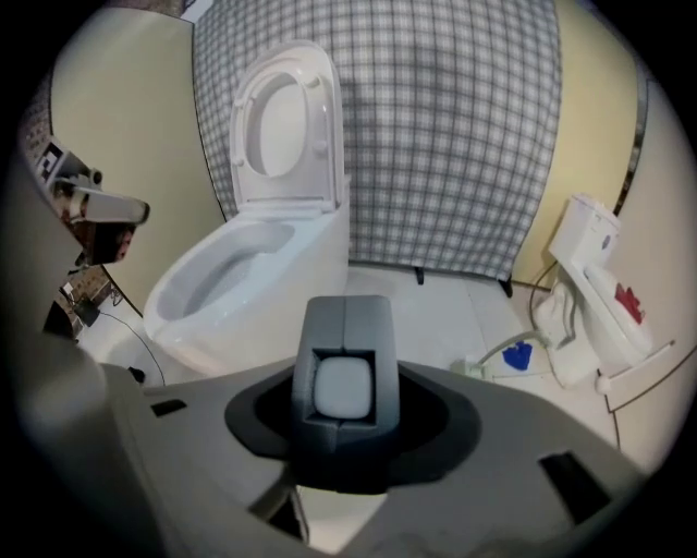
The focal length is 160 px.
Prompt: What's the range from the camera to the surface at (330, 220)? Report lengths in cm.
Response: 42.9 cm.

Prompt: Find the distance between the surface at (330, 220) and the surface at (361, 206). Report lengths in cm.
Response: 35.9 cm.

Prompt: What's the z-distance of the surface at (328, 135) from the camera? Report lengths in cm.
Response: 33.9 cm.

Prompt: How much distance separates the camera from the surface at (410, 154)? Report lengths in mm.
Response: 529 mm.

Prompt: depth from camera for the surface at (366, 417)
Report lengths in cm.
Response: 6.6 cm.

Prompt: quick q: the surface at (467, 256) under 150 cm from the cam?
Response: Yep.

